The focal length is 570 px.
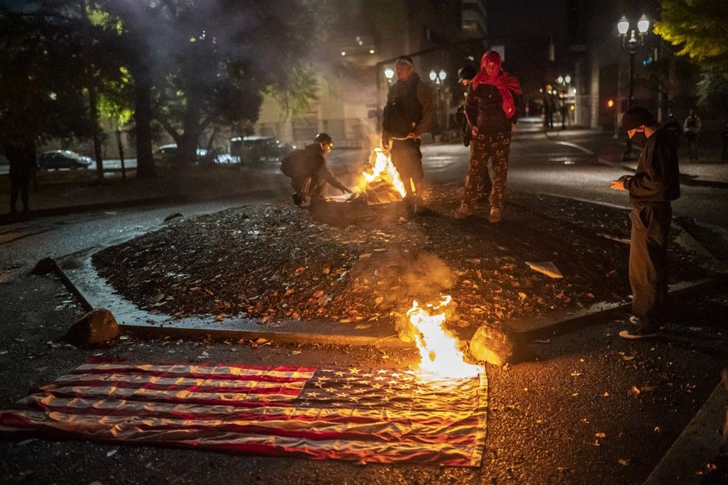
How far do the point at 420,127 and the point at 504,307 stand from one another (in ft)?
10.7

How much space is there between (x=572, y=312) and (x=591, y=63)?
64.9 metres

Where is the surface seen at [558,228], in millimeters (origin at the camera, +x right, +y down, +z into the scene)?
(2539, -186, 7426)

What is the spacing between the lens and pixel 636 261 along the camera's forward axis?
4816mm

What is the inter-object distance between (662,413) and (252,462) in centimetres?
257

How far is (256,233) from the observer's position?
8.16 meters

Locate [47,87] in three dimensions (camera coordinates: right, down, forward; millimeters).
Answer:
(-11411, -5607, 20469)

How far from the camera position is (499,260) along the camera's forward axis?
6051mm

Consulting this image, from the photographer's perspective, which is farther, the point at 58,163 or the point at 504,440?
the point at 58,163

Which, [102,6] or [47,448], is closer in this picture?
[47,448]

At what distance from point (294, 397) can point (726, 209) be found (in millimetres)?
10349

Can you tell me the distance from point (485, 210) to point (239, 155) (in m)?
25.4

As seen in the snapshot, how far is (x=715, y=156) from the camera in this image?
21.7 meters

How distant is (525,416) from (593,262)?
3275 mm

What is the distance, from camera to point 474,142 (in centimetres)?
721

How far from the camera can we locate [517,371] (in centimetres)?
429

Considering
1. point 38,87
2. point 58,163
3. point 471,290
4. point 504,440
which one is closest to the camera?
point 504,440

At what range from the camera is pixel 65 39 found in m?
20.5

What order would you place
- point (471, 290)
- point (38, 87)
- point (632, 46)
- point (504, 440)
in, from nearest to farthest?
point (504, 440) → point (471, 290) → point (38, 87) → point (632, 46)

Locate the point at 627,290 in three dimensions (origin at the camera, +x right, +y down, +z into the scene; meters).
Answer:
(2.73, 0.49, 5.89)

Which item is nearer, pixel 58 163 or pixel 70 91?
pixel 70 91

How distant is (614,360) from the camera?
4.40 m

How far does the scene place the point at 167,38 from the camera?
74.5 ft
